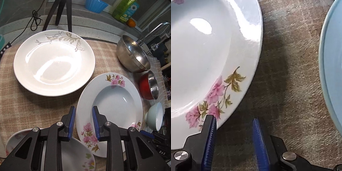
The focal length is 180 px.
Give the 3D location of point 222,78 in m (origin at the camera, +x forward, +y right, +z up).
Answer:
(0.143, -0.027, 0.005)

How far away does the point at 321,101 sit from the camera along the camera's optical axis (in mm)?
134

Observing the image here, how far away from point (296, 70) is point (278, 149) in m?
0.076

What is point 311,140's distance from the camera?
132 millimetres

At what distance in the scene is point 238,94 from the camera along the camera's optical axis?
13.0cm

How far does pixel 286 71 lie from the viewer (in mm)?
149

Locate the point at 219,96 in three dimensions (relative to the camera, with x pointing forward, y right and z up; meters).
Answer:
(0.139, -0.029, -0.009)

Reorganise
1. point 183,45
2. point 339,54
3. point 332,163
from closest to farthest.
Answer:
point 339,54 → point 332,163 → point 183,45

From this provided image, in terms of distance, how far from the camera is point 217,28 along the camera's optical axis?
16.8 cm

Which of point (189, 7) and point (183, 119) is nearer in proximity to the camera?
point (183, 119)

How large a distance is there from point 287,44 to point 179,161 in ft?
0.404

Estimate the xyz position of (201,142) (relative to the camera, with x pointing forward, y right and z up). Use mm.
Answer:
(90, -28, -31)

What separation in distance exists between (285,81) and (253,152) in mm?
64

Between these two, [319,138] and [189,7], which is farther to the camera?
[189,7]

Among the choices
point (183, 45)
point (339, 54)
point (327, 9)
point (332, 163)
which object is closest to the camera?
point (339, 54)

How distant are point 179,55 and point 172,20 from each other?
5.4 cm

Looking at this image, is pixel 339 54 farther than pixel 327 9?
No

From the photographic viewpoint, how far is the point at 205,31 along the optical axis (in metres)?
0.176

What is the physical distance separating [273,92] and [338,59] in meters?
0.070

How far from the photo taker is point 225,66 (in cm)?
14.5

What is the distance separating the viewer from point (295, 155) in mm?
83

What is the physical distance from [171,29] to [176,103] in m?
0.094

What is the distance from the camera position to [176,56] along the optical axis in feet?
0.606
